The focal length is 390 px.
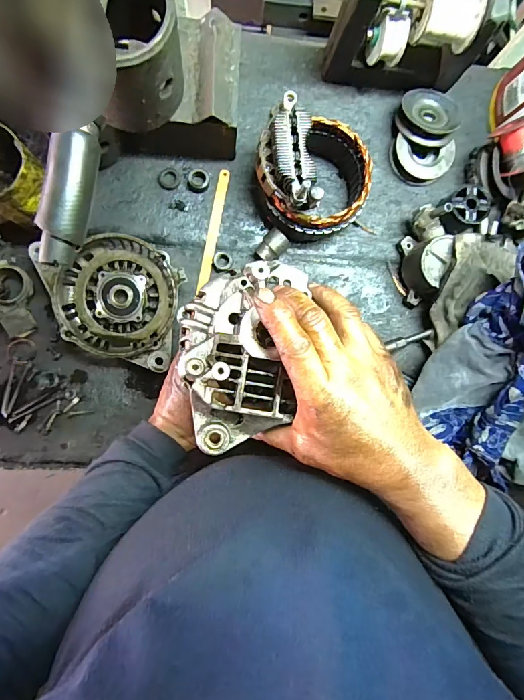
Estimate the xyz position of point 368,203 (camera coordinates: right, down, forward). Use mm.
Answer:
(142, -195, 520)

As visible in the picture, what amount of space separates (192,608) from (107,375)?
1.114 ft

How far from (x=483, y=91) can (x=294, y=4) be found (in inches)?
15.08

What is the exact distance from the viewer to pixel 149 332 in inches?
19.15

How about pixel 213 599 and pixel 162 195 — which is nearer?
pixel 213 599

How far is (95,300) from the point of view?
1.552ft

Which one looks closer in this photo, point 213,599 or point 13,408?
point 213,599

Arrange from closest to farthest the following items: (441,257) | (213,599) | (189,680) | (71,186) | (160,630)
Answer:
(189,680)
(160,630)
(213,599)
(71,186)
(441,257)

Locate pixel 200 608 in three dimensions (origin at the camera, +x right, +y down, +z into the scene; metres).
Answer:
(-0.034, 0.140, 0.212)

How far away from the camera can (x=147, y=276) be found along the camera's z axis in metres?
0.478

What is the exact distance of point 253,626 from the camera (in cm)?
20.3

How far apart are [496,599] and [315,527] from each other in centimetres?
12.9

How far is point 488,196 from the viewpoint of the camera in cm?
50.6

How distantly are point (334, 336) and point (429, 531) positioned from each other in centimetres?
15.0

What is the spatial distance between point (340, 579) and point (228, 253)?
38.9cm

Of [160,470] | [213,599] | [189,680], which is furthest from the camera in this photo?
[160,470]

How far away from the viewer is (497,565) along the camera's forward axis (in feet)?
0.852

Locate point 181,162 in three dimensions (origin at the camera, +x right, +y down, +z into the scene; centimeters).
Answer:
(-10.2, -23.7, 49.5)

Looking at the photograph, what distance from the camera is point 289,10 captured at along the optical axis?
0.698m

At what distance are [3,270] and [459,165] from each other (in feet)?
1.989

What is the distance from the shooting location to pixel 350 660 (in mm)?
186

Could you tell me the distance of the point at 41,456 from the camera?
477 mm

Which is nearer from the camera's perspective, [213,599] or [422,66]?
[213,599]
